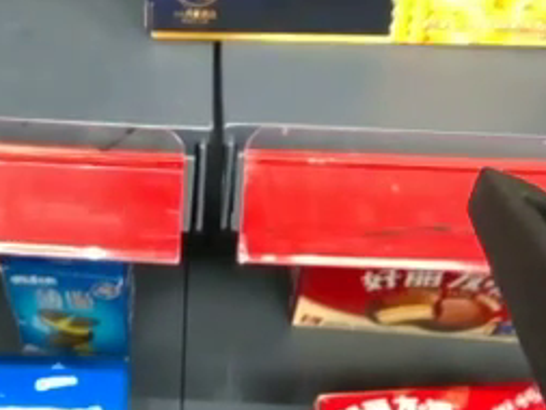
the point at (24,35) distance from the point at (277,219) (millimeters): 122
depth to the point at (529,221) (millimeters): 116
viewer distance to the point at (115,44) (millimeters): 267
